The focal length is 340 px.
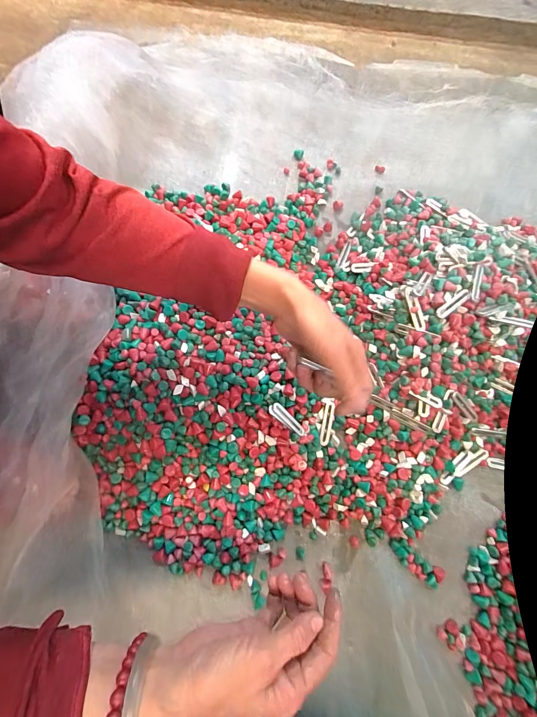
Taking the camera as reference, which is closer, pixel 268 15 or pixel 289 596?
pixel 289 596

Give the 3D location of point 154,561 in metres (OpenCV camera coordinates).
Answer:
(-0.139, 0.247, 0.410)

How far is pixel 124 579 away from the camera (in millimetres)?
410

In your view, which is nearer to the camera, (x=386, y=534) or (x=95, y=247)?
(x=95, y=247)

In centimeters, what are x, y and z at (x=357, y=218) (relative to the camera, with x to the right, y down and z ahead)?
(14.5, -22.7, 54.7)

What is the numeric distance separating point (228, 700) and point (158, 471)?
244 mm

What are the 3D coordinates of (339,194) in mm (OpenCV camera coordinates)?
(119, -273, 561)

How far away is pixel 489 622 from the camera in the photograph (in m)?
0.404

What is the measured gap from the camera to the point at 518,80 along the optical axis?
2.022ft

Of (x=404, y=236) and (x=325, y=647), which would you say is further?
(x=404, y=236)

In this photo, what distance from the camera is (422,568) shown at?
1.376 ft

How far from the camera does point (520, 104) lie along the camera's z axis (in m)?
0.599

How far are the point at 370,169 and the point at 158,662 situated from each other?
2.246 ft

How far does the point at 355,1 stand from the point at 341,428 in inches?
40.62

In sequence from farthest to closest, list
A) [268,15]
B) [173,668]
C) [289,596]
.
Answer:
[268,15], [289,596], [173,668]

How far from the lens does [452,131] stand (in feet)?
1.909

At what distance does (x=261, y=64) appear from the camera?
0.583 m

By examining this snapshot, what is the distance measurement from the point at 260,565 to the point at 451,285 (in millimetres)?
434

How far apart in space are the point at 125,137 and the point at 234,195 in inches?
7.33

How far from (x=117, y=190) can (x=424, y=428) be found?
42.7 centimetres

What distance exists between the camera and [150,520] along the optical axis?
41.9 centimetres

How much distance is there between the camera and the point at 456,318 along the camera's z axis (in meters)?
0.430

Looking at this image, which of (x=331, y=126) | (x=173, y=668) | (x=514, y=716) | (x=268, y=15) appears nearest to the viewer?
(x=173, y=668)
